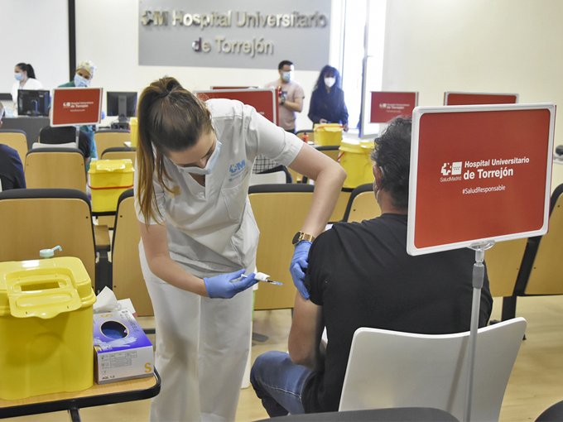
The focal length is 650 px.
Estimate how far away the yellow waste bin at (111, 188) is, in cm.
322.1
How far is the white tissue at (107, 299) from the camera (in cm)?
168.7
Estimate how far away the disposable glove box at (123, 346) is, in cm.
144.0
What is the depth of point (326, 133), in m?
5.473
